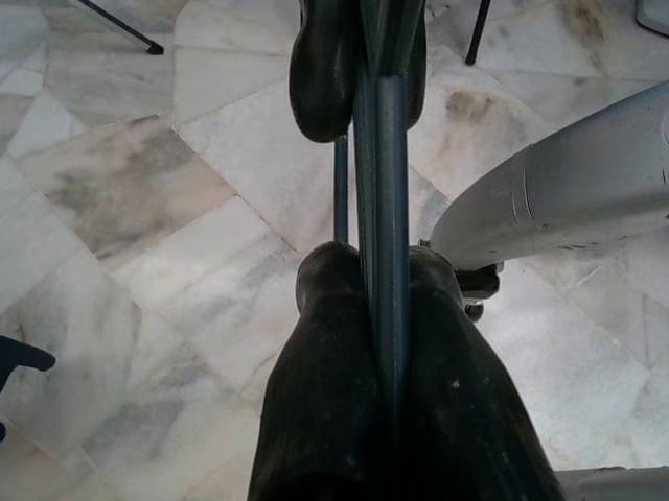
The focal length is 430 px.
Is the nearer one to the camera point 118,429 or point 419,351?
point 419,351

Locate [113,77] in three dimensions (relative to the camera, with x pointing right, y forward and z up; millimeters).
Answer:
(-553, 1019, 424)

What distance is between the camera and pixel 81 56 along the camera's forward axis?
103.6 cm

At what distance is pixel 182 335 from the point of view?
84.0 cm

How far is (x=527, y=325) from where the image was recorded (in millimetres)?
849

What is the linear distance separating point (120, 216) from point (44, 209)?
0.174 meters

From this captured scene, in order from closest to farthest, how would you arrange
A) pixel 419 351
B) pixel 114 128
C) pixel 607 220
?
pixel 419 351
pixel 607 220
pixel 114 128

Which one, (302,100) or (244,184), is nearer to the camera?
(302,100)

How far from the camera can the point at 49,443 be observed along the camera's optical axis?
2.589ft

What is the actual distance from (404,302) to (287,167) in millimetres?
919

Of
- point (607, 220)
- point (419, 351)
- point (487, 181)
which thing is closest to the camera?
point (419, 351)

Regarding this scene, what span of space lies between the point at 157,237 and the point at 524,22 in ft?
3.403

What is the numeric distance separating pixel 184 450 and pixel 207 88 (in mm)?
796

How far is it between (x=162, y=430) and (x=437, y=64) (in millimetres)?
1013

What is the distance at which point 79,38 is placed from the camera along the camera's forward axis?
41.45 inches

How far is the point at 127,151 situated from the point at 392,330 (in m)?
1.052

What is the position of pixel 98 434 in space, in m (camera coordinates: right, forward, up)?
(-0.455, 0.791, -0.343)

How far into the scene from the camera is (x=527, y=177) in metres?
0.332

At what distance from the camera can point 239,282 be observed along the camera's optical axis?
34.29 inches

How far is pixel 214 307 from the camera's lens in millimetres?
855

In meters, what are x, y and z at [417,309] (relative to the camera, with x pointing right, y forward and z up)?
(0.012, 0.068, -0.009)

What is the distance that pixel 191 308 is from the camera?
0.856m

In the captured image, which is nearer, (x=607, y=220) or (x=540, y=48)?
(x=607, y=220)
